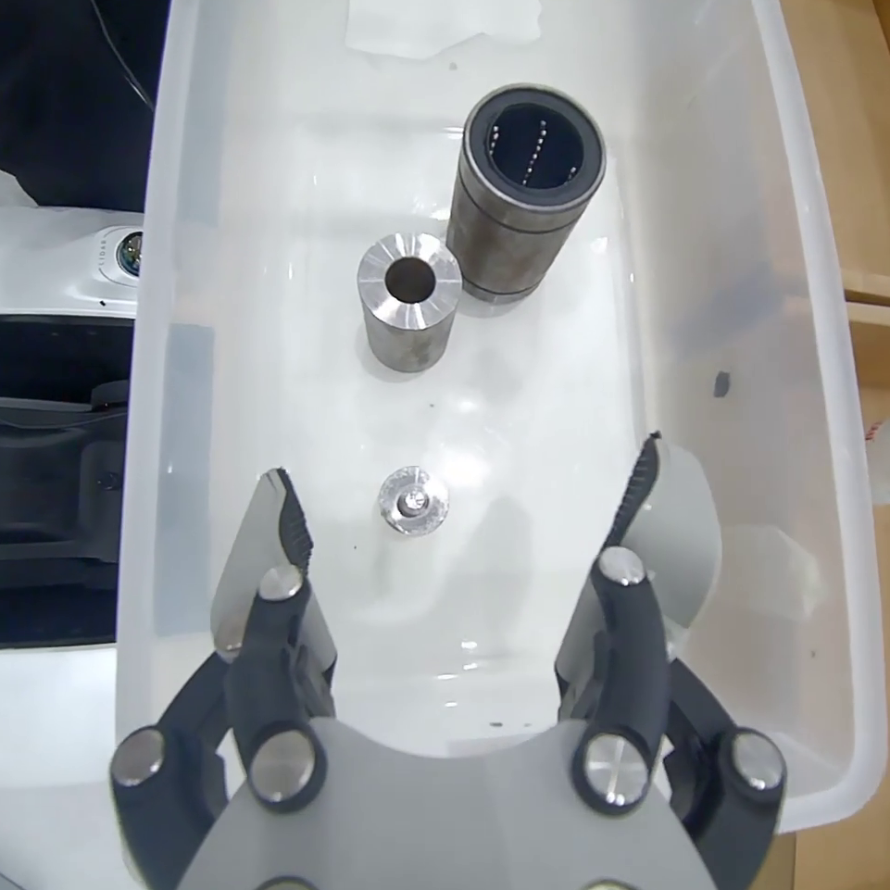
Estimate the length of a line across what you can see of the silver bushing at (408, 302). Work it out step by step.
Actual span ≈ 3.5 cm
Edges: (361, 302), (458, 302)
Span in the image = 458 - 361 = 97 px
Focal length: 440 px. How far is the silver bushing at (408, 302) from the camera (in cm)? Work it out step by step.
Depth = focal length × actual span / span in the image = 440 × 3.5 / 97 = 15.9 cm
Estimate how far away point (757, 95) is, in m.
0.142
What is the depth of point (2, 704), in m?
0.367
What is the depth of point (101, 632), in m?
0.400
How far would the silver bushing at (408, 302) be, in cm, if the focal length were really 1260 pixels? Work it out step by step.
Depth = focal length × actual span / span in the image = 1260 × 3.5 / 97 = 45.5 cm
